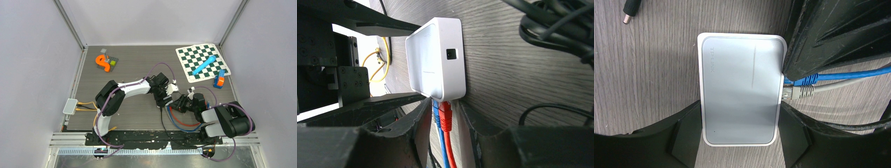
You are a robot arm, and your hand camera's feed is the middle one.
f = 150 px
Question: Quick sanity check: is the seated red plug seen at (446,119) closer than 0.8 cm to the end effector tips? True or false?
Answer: false

